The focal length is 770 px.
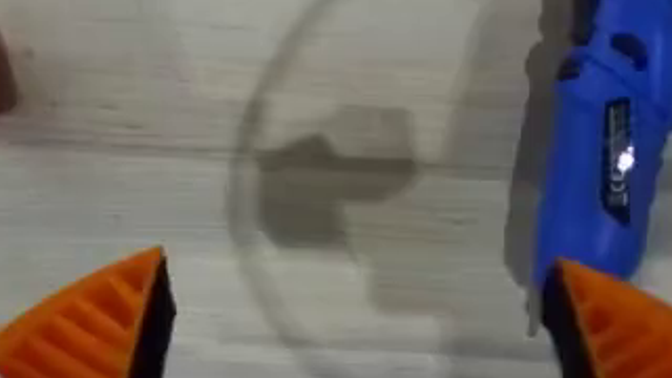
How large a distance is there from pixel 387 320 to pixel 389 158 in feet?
0.26

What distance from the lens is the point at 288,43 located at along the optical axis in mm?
345

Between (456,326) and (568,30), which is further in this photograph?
(456,326)

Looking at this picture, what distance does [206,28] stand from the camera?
34.6cm

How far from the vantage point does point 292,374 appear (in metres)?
0.38

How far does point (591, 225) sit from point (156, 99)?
19.8cm

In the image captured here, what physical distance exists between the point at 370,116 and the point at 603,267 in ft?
0.40

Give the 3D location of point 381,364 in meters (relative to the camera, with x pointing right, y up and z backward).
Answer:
(0.022, -0.086, -0.372)

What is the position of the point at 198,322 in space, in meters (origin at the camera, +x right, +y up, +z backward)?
(-0.067, -0.065, -0.373)

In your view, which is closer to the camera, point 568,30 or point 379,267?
point 568,30

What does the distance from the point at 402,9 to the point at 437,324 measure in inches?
5.79

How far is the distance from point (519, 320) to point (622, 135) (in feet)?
0.35

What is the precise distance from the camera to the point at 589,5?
0.31 m

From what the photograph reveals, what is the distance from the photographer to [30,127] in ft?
1.18

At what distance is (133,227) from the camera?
366 mm

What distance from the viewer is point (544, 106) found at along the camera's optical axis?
0.34 metres

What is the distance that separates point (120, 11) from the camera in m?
0.35

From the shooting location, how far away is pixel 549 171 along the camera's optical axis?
323 mm

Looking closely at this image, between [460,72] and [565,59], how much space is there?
4.7 cm

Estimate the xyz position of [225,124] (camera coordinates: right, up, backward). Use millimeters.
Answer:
(-50, 29, -354)
